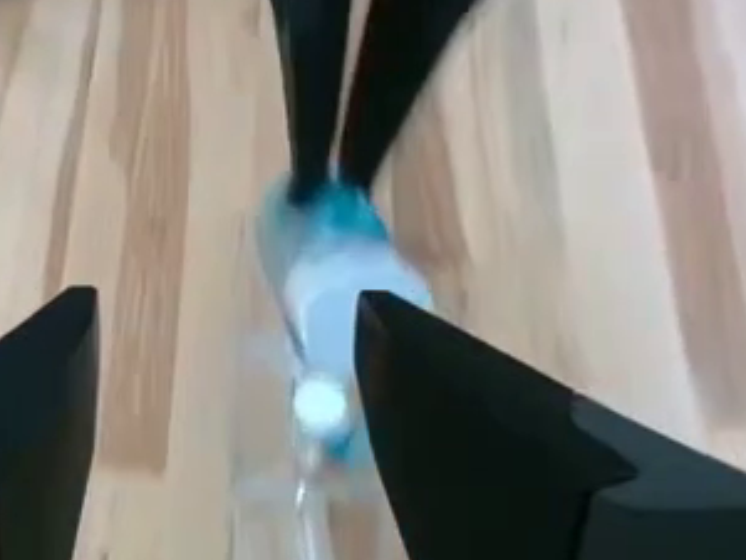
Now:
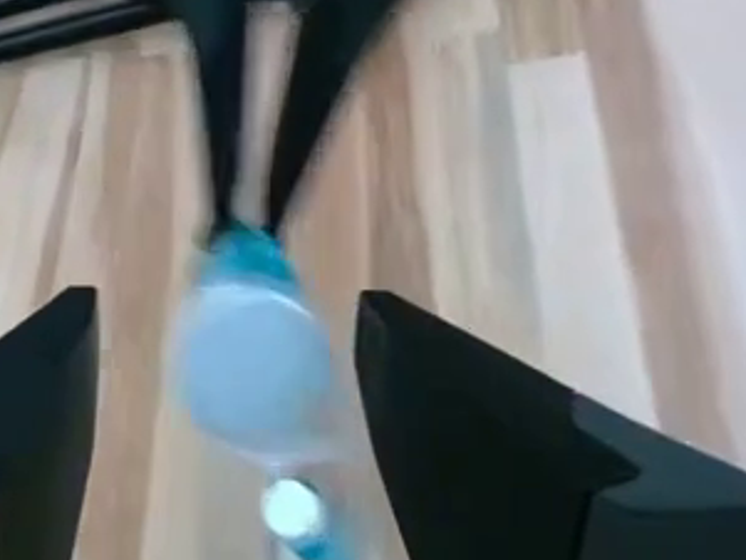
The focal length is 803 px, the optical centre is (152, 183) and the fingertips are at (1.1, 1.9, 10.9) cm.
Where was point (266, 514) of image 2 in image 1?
[297, 403]
